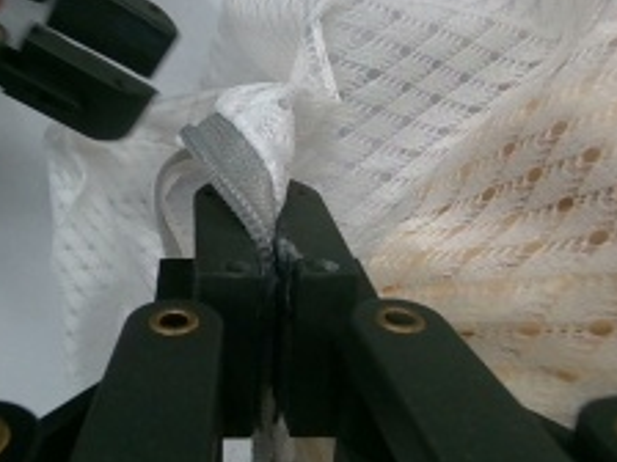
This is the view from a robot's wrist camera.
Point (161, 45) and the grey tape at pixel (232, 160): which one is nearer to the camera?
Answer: grey tape at pixel (232, 160)
